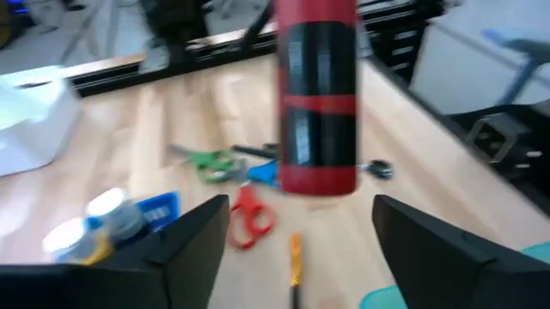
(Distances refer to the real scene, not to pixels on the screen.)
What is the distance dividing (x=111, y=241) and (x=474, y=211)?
14.41 inches

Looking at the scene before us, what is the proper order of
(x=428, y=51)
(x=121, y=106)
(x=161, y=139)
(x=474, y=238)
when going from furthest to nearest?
(x=428, y=51), (x=121, y=106), (x=161, y=139), (x=474, y=238)

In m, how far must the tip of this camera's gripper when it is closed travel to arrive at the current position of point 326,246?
0.201

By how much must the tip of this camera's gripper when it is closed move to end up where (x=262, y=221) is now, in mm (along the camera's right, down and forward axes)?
(-27, 55, 212)

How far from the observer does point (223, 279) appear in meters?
0.279

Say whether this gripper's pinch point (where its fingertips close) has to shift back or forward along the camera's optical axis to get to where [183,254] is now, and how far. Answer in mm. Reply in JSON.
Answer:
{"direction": "back", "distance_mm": 43}

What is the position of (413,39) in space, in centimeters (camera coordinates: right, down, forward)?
(34.0, -29.3, 68.8)

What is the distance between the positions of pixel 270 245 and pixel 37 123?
1.304ft

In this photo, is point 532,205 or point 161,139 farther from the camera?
point 161,139

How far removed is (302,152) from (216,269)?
50mm

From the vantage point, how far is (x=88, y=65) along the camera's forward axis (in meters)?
0.664

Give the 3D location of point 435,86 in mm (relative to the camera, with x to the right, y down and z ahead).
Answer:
(1042, -469, 1825)

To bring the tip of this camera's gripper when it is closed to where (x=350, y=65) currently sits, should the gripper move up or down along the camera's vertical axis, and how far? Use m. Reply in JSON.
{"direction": "up", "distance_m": 0.051}

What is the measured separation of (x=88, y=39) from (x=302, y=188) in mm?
3834

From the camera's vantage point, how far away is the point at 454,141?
1.239 feet

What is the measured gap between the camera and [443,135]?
0.388 metres

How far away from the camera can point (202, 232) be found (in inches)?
3.04

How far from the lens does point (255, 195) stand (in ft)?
1.146

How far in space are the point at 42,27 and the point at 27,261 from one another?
4.687m

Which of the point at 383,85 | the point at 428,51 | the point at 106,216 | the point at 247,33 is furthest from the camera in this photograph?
the point at 428,51

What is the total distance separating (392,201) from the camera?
0.325 feet

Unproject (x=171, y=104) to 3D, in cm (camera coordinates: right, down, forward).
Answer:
(-20.0, -10.0, 52.4)

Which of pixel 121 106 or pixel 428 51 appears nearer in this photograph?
pixel 121 106

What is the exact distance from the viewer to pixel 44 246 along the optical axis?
33.0cm

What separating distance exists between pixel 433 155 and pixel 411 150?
28mm

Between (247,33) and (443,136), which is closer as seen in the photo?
(443,136)

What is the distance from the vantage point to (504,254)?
0.062 metres
